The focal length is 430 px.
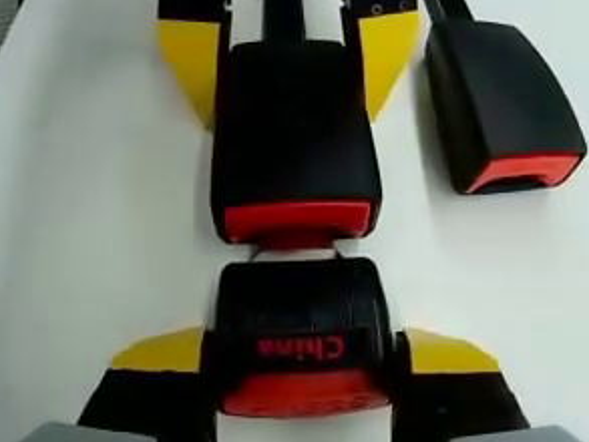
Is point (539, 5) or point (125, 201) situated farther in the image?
point (539, 5)

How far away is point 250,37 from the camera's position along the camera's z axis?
17.9cm

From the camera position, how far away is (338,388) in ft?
0.364

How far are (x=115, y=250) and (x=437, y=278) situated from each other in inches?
4.47

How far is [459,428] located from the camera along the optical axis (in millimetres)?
70

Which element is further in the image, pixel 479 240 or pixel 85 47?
pixel 85 47

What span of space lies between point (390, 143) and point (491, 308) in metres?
0.074

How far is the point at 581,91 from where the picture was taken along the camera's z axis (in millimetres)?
180

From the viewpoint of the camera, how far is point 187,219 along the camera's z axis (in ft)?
0.488

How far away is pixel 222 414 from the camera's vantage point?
12.5 cm

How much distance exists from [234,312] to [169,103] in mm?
93

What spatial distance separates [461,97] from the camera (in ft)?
0.456

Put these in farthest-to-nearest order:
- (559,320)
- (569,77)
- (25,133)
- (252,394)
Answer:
(569,77) > (25,133) > (559,320) > (252,394)

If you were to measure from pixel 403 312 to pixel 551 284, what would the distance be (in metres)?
0.063

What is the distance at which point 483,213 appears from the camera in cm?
15.3

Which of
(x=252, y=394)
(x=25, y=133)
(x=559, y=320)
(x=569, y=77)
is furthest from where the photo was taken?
(x=569, y=77)

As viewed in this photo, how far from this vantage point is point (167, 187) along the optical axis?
6.02 inches

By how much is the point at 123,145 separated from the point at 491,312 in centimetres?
15.3

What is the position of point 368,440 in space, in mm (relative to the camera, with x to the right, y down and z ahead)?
(24, 72, 124)

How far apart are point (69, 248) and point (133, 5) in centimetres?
12.9

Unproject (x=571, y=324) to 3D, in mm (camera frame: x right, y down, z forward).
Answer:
(106, 44, 137)

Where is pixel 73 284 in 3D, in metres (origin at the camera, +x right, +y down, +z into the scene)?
(-0.078, 0.025, 0.138)
